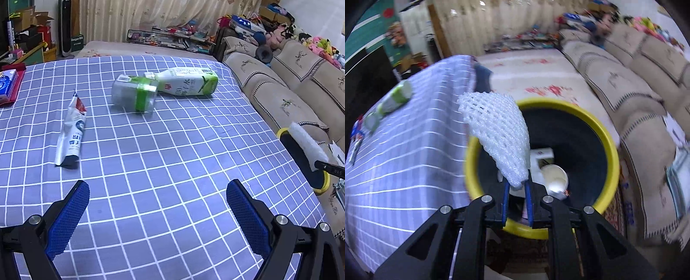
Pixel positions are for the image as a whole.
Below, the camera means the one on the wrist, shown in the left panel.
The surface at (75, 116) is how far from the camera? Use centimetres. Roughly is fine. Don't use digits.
twenty-one centimetres
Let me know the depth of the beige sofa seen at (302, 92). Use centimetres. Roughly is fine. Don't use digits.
one hundred forty-three centimetres
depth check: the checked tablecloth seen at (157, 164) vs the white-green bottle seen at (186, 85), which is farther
the white-green bottle
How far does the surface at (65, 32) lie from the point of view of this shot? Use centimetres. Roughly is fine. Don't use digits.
one hundred sixty-two centimetres
